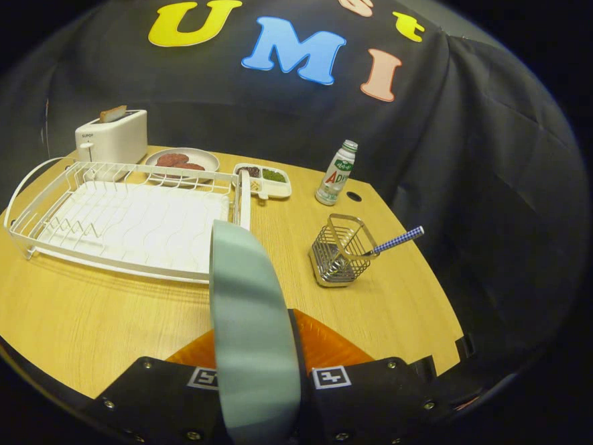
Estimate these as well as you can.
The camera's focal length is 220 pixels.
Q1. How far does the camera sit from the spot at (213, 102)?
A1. 0.604 m

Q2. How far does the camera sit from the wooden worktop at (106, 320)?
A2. 0.168 m

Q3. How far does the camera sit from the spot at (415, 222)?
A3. 0.938 m

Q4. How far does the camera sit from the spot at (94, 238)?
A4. 0.251 m

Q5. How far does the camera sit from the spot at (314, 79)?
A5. 0.637 m

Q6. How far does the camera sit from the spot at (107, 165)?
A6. 0.321 m

